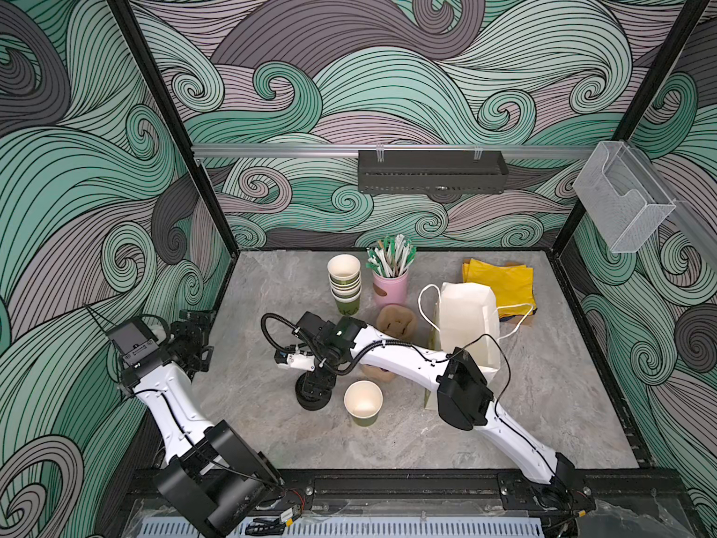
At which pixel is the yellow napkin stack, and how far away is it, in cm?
(513, 287), 107.7 cm
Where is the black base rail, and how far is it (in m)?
(481, 490), 0.760 m
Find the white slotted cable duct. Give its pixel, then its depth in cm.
(344, 528), 71.2 cm
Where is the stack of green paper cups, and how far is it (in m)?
(344, 271), 0.965 m
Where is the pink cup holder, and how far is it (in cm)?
(387, 290), 99.4 cm
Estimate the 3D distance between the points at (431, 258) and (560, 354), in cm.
50.3
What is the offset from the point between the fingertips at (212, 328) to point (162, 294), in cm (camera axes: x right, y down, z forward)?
-17.0, -7.6, 8.4
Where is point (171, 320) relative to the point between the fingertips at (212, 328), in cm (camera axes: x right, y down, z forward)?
-17.0, -0.3, 12.1
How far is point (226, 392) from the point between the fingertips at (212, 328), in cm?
21.1
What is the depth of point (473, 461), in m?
0.79
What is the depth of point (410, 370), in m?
0.59
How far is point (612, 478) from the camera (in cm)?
77.6
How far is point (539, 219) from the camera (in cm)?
118.9
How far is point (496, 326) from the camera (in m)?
0.73
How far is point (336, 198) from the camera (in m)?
1.12
